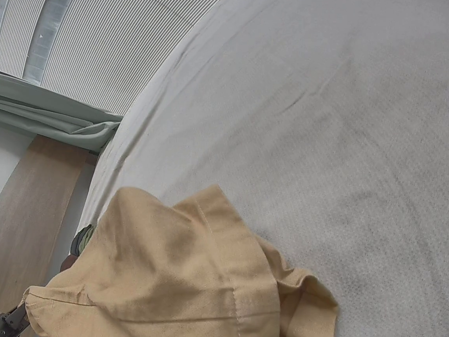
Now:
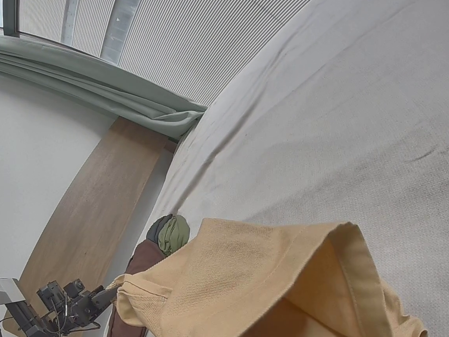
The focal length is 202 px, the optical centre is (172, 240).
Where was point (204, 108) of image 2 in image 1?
[120, 117]
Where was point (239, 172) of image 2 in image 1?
[141, 169]
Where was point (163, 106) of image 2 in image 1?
[80, 120]
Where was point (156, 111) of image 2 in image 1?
[73, 125]
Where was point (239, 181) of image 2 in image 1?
[141, 178]
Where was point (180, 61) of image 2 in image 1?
[93, 73]
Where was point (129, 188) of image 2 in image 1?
[53, 207]
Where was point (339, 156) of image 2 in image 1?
[217, 130]
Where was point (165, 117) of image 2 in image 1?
[82, 130]
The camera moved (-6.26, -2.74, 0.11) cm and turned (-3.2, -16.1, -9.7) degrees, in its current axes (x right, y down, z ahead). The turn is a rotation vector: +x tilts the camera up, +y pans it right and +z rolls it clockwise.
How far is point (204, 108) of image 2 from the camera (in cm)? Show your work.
Same point in image 1: (120, 117)
Lens distortion: too large to triangulate
Depth by eye ≈ 109.7 cm
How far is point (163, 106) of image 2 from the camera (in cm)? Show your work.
Same point in image 1: (80, 120)
Lens distortion: too large to triangulate
Depth by eye ≈ 111.6 cm
